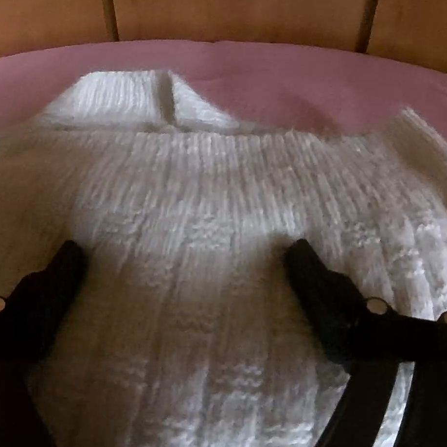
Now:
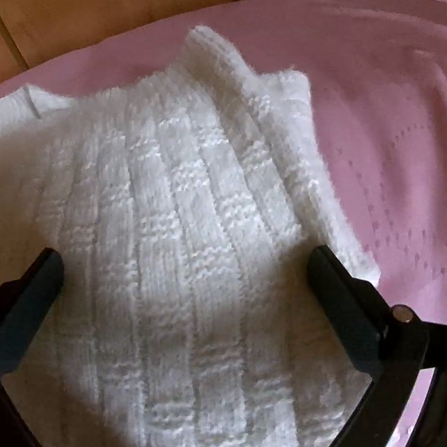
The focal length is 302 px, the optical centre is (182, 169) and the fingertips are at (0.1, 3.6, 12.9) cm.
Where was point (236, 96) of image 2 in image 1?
out of view
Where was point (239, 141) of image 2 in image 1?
out of view
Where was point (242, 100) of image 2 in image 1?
out of view
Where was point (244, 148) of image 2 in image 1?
out of view
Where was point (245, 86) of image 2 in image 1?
out of view
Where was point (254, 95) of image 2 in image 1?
out of view
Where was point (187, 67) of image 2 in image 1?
[395, 145]
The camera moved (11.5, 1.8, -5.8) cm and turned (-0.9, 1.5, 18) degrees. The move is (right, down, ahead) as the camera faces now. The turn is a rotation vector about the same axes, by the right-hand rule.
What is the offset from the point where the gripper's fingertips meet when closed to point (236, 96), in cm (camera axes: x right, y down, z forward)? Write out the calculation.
In image 1: out of view, so can't triangulate
Depth by eye ≈ 16.2 cm
Right of the camera = (x - centre x) * depth / focal length = (236 - 182) * 16.2 / 302 = 2.9 cm
Down from the camera = (y - centre y) * depth / focal length = (96 - 169) * 16.2 / 302 = -3.9 cm
From the fingertips = (right, down, depth) - fingertips = (2.9, -3.9, 16.2) - (0.1, 3.6, 12.9) = (2.8, -7.5, 3.3) cm
Would closing now pinch that exact spot? no
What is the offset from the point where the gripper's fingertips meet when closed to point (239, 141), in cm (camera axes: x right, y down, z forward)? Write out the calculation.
In image 1: out of view, so can't triangulate
Depth by eye ≈ 14.7 cm
Right of the camera = (x - centre x) * depth / focal length = (239 - 182) * 14.7 / 302 = 2.8 cm
Down from the camera = (y - centre y) * depth / focal length = (141 - 169) * 14.7 / 302 = -1.4 cm
From the fingertips = (right, down, depth) - fingertips = (2.8, -1.4, 14.7) - (0.1, 3.6, 12.9) = (2.7, -5.0, 1.8) cm
Would closing now pinch that exact spot? no
